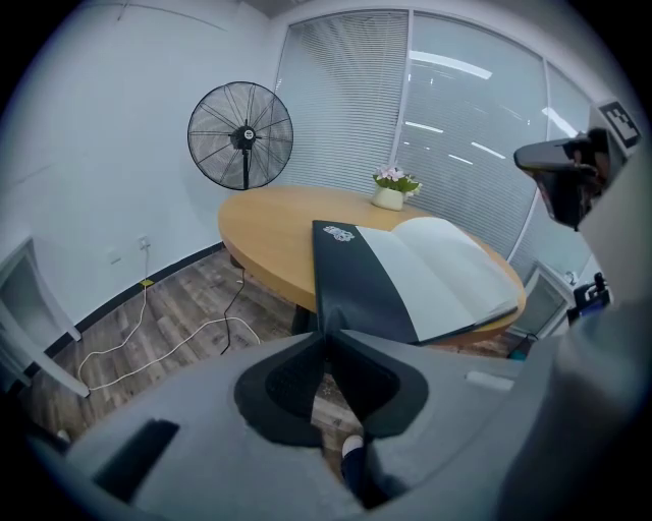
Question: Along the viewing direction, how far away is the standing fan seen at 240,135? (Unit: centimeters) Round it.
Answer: Roughly 82 cm from the viewpoint.

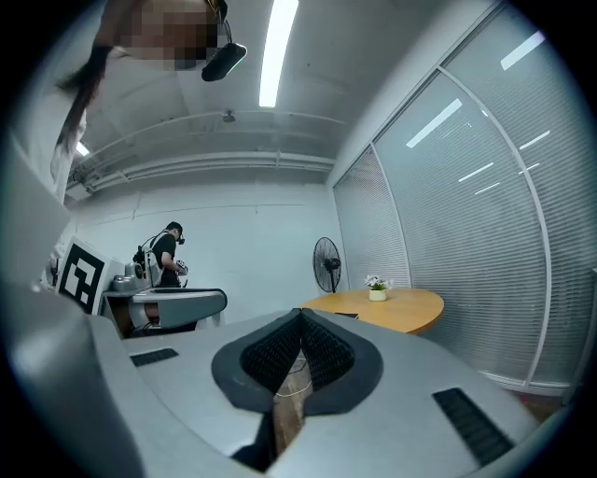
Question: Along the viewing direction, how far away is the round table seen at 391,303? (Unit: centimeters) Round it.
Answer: Roughly 77 cm from the viewpoint.

